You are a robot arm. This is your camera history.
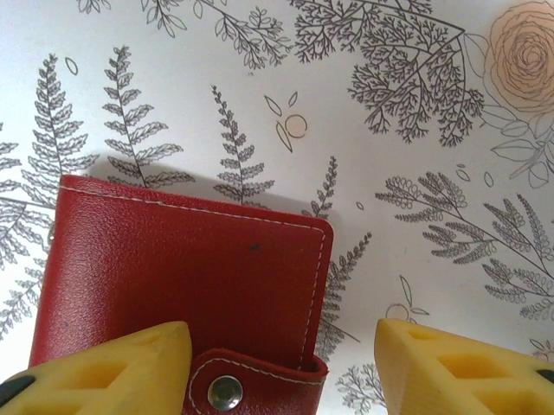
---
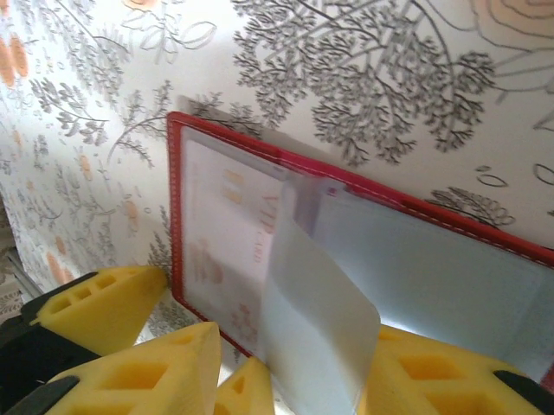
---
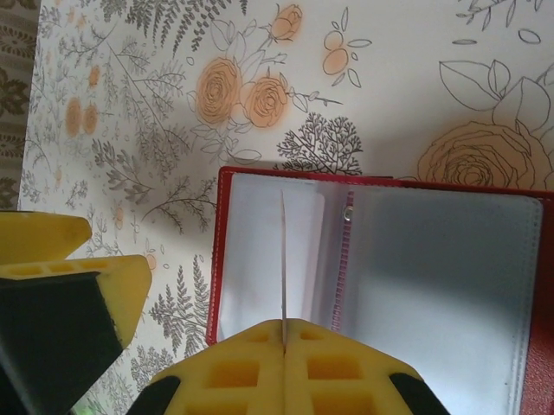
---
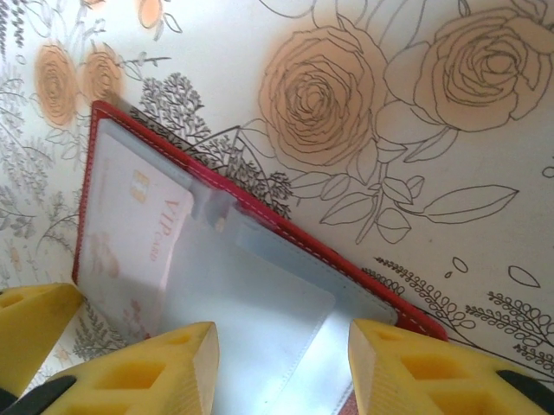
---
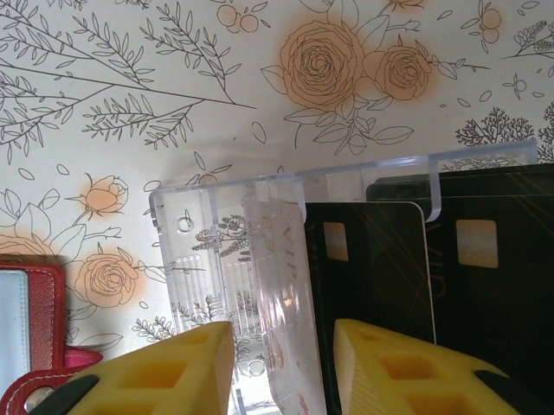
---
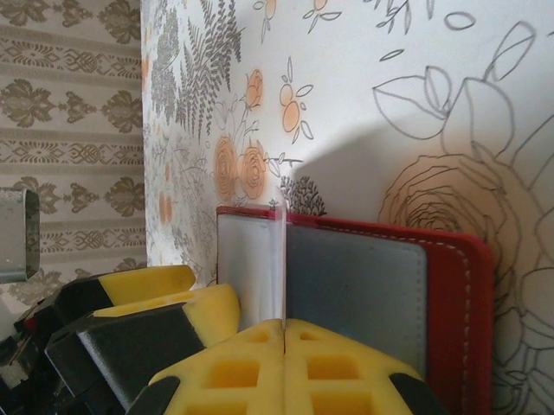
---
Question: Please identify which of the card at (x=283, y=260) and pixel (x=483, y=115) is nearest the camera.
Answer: pixel (x=483, y=115)

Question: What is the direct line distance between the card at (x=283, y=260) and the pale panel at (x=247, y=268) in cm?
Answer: 3.6

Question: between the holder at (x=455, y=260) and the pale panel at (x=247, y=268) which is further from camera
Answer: pale panel

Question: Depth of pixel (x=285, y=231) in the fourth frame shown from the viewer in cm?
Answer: 10.9

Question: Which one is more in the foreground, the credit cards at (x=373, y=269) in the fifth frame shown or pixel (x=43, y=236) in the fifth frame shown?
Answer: credit cards at (x=373, y=269) in the fifth frame shown

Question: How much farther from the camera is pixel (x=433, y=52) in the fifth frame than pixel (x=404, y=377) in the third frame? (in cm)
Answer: 10.5

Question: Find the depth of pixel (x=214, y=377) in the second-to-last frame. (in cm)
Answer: 6.9

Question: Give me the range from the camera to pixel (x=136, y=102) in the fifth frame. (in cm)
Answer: 15.2

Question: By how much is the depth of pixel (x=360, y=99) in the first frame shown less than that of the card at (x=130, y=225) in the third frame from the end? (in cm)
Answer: 3.0

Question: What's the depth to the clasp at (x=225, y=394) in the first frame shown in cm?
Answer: 8.6

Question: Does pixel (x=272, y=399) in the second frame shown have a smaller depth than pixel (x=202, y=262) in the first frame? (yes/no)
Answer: No

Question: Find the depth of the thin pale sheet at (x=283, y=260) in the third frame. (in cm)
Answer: 15.6

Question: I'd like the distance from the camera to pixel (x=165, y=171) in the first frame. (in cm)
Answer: 10.3

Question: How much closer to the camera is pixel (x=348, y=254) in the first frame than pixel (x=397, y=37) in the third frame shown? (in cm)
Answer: 2.1

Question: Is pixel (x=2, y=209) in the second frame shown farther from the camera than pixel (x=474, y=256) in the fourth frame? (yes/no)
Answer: Yes

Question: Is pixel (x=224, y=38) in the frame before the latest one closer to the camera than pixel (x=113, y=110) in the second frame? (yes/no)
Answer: Yes

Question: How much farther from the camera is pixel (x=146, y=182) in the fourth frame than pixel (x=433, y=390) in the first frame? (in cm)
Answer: 7.0

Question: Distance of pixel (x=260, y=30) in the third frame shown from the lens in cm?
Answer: 18.0

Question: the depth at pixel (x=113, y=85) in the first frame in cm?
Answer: 9.9

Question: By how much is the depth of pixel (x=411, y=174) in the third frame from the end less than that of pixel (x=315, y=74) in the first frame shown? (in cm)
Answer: 2.1

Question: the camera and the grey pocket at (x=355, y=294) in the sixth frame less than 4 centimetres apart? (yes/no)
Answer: No

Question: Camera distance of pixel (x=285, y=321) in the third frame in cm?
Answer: 8.7

